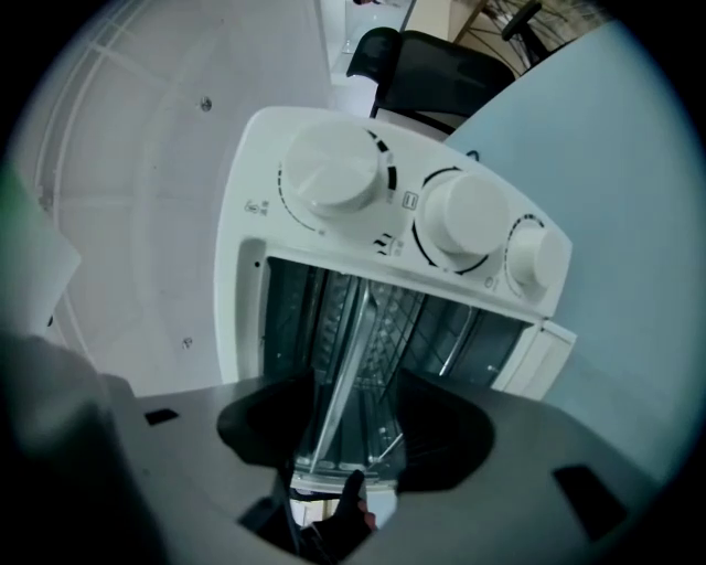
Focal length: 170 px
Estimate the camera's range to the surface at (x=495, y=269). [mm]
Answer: It's 78mm away.
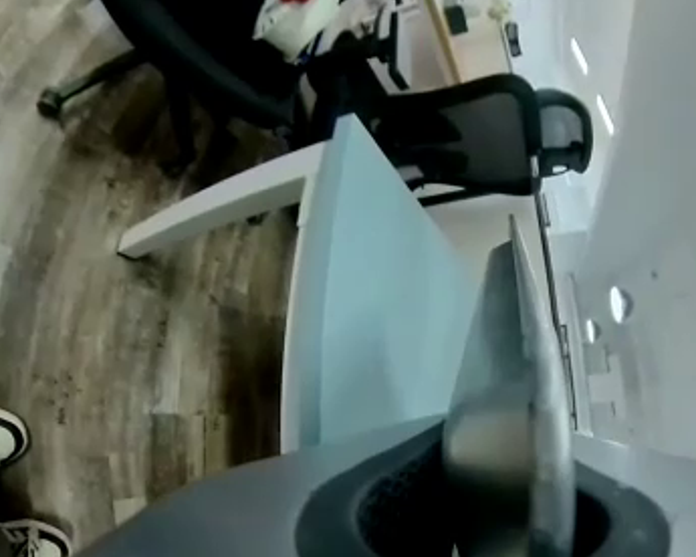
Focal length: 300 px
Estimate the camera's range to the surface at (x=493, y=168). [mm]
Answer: It's 878mm away.
